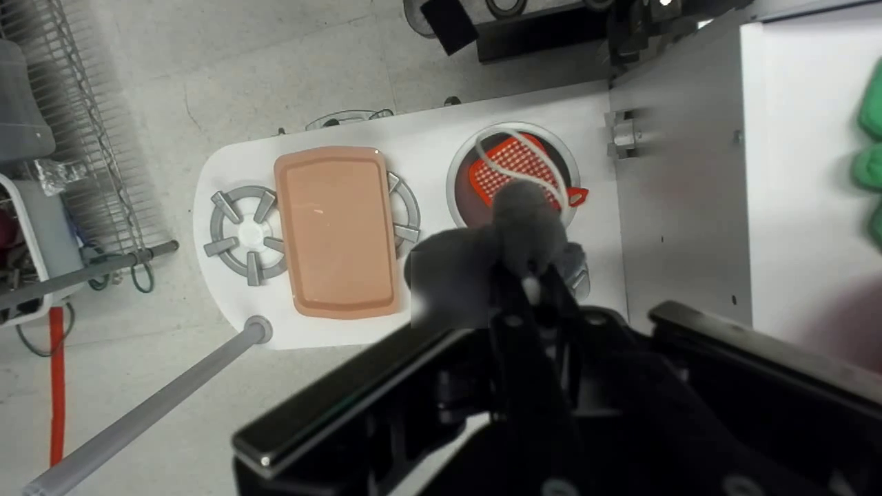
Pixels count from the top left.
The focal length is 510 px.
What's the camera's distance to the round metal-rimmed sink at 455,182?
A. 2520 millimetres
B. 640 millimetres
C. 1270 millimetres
B.
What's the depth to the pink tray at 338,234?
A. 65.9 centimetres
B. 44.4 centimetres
A.
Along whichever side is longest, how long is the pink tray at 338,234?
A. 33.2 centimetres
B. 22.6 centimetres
B.
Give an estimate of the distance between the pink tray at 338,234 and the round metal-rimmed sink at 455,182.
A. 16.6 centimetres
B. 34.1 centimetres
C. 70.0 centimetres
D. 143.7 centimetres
A.
